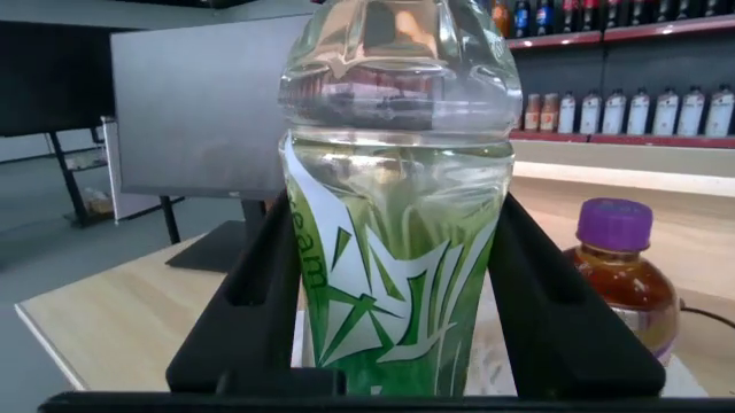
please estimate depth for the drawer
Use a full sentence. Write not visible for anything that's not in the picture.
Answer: not visible
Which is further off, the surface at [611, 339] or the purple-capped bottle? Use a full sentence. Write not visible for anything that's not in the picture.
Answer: Looking at the surface at [611, 339] and the purple-capped bottle, the one further back is the purple-capped bottle.
